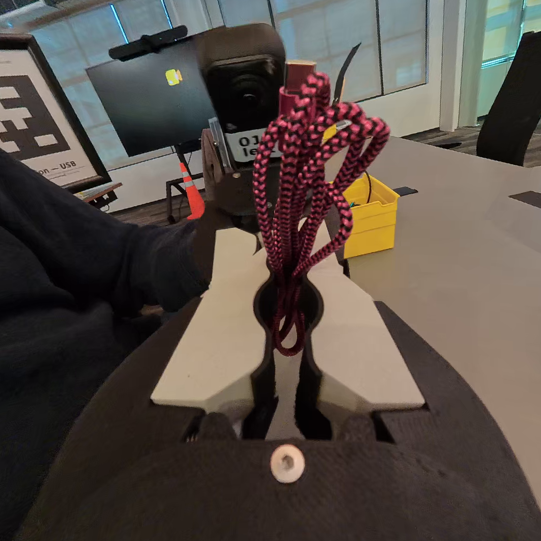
<question>How much more distant than the spot at pixel 250,81 is the spot at pixel 72,224? A rough figure will do. Write numbers in words.</question>
<answer>twenty-two centimetres</answer>
<question>Give me the range from the camera to the spot at pixel 167,40. A rough figure will do. Write numbers in words.</question>
<answer>three hundred four centimetres</answer>
<question>Tell me by how much the spot at pixel 80,228 is farther from the camera than the spot at pixel 160,361. A rough figure will do. Write numbers in words.</question>
<answer>twenty-nine centimetres</answer>
<question>Quick one: depth of the spot at pixel 80,263? A rough figure will do. Write numbers in words.</question>
<answer>thirty-six centimetres</answer>
<question>How far does the spot at pixel 72,221 lie from the point of view of this shot? A rough figure will do. Write numbers in words.</question>
<answer>thirty-six centimetres</answer>
